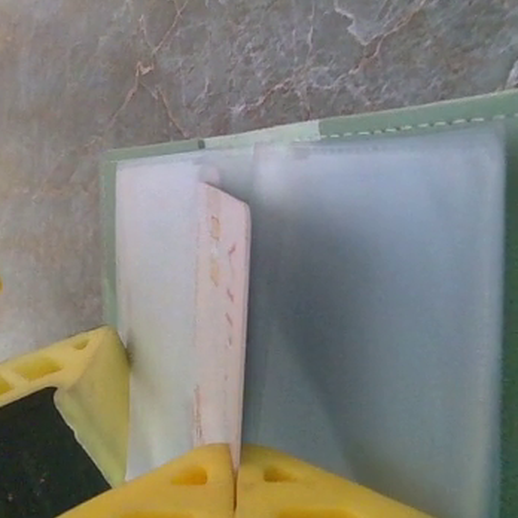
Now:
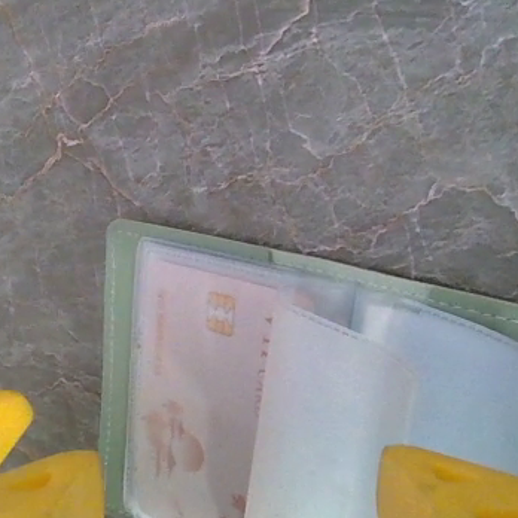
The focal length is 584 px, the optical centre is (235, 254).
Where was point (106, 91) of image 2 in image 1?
[175, 4]
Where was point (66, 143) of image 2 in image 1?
[141, 72]
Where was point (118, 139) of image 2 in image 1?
[179, 58]
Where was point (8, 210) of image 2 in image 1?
[98, 152]
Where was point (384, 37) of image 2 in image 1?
out of view
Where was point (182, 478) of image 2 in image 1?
hidden
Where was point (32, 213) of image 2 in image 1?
[112, 154]
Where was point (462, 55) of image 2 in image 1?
out of view
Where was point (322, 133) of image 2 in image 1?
[370, 5]
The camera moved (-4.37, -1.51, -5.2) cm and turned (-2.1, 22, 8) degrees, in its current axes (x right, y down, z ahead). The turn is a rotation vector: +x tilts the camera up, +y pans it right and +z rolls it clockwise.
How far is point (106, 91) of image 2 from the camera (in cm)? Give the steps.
Same point in image 1: (175, 4)
Lens distortion: small
Corrected for the turn = (175, 4) rotated by (2.1, -22, -8) degrees = (-121, -29)
Parallax in x = -121 - 106 = -227 px
Pixels from centre = -121 - 235 = -356 px
Depth = (focal length * move right - pixels from centre * move ahead) / parallax = (584 * (-4.37) - (-356) * (-5.2)) / (-227) = (-2552.08 - 1851.2) / (-227) = -4403.28 / (-227) = 19.4 cm
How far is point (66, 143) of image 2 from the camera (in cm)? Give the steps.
Same point in image 1: (141, 72)
Lens distortion: small
Corrected for the turn = (141, 72) rotated by (2.1, -22, -8) degrees = (-153, 51)
Parallax in x = -153 - 66 = -219 px
Pixels from centre = -153 - 235 = -388 px
Depth = (focal length * move right - pixels from centre * move ahead) / parallax = (584 * (-4.37) - (-388) * (-5.2)) / (-219) = (-2552.08 - 2017.6) / (-219) = -4569.68 / (-219) = 20.9 cm
